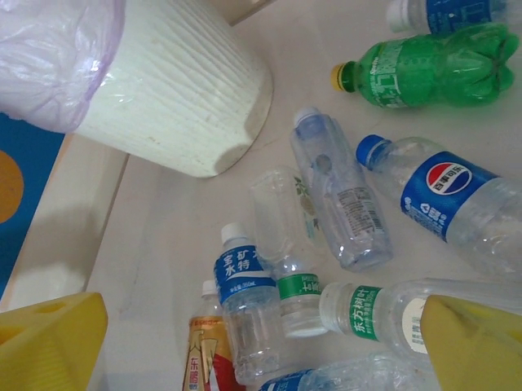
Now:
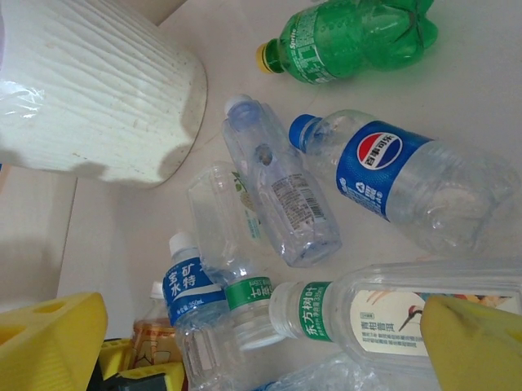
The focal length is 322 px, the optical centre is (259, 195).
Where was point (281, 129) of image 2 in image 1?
[347, 144]
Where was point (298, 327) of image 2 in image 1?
[347, 322]
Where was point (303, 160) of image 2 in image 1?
[365, 175]
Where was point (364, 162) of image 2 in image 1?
[432, 186]
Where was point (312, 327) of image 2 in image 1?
[361, 324]
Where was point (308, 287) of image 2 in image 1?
[360, 289]
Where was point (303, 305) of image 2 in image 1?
[354, 304]
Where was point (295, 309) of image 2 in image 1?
[346, 306]
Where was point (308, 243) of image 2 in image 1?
[366, 250]
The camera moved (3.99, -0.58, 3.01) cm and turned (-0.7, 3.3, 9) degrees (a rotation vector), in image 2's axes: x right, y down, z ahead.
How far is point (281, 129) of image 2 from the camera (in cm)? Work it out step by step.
In image 1: (347, 144)
Lens distortion: small
With the camera's turn undone = (347, 144) rotated by (0.7, -3.3, -9) degrees = (318, 129)
Parallax in x = 318 - 281 = 37 px
Pixels from centre = 318 - 259 = 59 px
Depth = (focal length × move right - pixels from centre × move ahead) / parallax = (322 × 3.99 - 59 × 3.01) / 37 = (1284.78 - 177.59) / 37 = 1107.19 / 37 = 29.9 cm
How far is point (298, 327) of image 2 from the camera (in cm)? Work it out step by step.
In image 1: (347, 322)
Lens distortion: small
With the camera's turn undone = (347, 322) rotated by (0.7, -3.3, -9) degrees = (345, 302)
Parallax in x = 345 - 298 = 47 px
Pixels from centre = 345 - 259 = 86 px
Depth = (focal length × move right - pixels from centre × move ahead) / parallax = (322 × 3.99 - 86 × 3.01) / 47 = (1284.78 - 258.86) / 47 = 1025.92 / 47 = 21.8 cm
